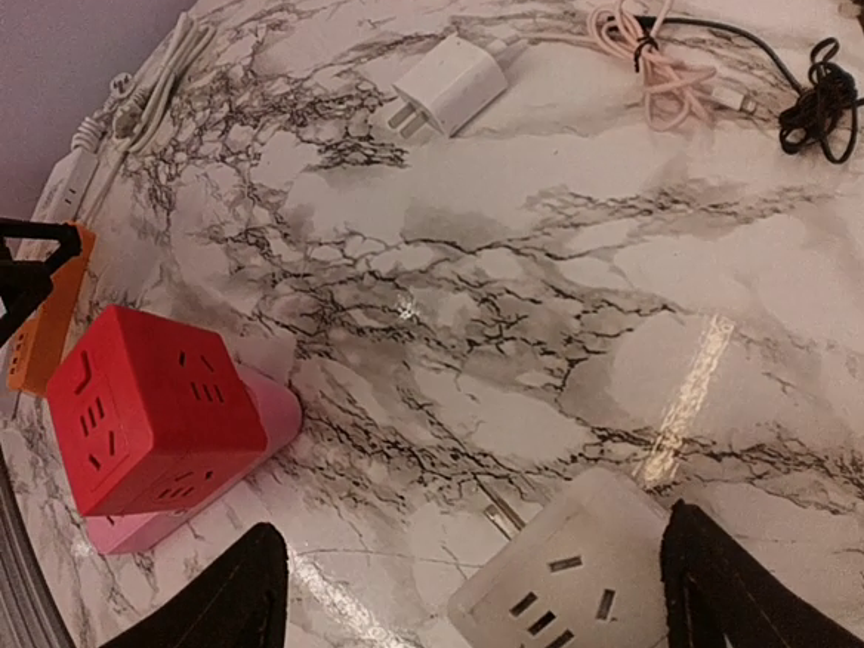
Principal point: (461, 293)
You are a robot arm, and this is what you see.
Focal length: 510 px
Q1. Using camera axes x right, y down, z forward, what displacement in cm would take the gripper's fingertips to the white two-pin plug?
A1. -0.9, -15.1, 13.8

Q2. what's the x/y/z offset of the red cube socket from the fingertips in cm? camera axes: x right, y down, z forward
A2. -9.9, -1.6, 4.3

